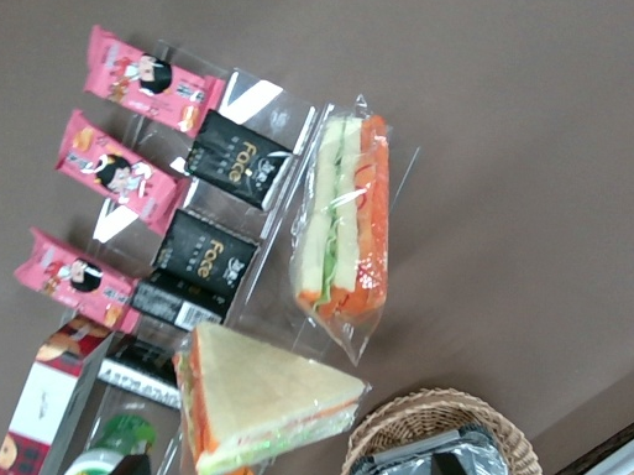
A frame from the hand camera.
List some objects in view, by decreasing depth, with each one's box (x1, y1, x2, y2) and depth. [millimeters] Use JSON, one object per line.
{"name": "clear acrylic display stand", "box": [88, 42, 419, 360], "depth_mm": 513}
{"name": "pink snack packet", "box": [15, 228, 141, 333], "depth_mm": 440}
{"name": "pink snack packet", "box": [56, 110, 188, 235], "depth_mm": 416}
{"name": "pink snack packet", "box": [84, 26, 225, 137], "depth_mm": 404}
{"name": "black snack packet", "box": [98, 335, 180, 409], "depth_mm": 388}
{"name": "black snack packet", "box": [153, 210, 257, 299], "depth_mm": 385}
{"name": "black snack packet", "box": [131, 270, 230, 332], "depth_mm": 371}
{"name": "black snack packet", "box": [185, 110, 292, 209], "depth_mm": 368}

